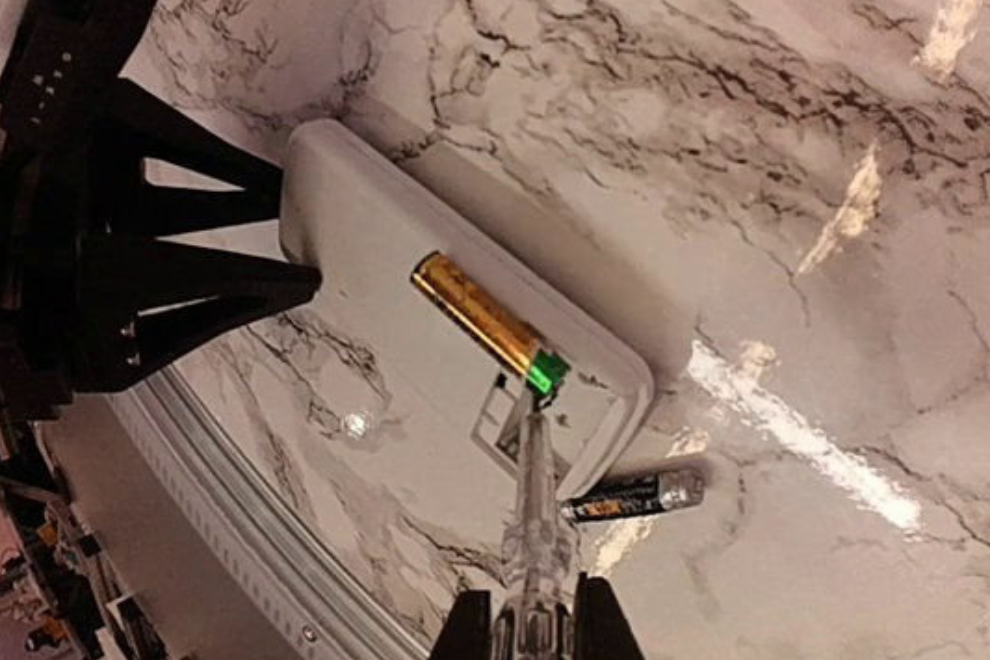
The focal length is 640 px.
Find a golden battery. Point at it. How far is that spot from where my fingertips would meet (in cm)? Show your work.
Where the fingertips would meet: pixel (528, 607), depth ≈ 9.4 cm
Golden battery: pixel (511, 339), depth ≈ 14.8 cm
Forward = object depth - fingertip depth = 14.8 - 9.4 = 5.4 cm
Right of the fingertips ≈ -0.3 cm
Down from the fingertips ≈ -3.9 cm
Distance = sqrt(forward^2 + right^2 + down^2) = sqrt(5.4^2 + (-0.3)^2 + (-3.9)^2) = 6.7 cm
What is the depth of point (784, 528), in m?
0.15
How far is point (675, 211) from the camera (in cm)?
14.5
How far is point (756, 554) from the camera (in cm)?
15.2
